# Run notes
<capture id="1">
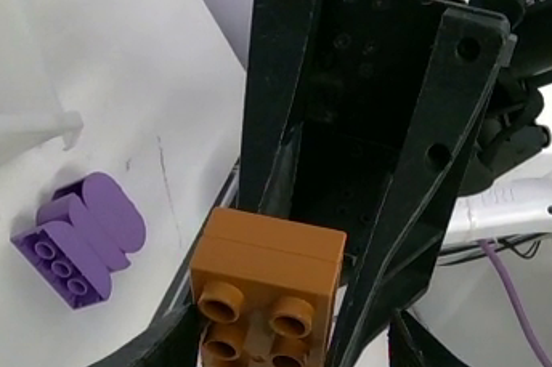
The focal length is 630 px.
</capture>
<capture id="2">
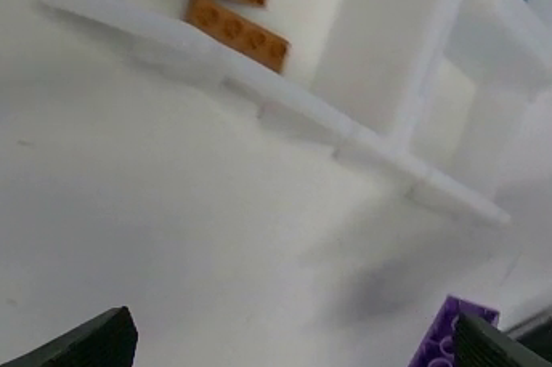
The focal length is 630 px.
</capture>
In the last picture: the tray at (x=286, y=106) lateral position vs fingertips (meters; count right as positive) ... -0.010
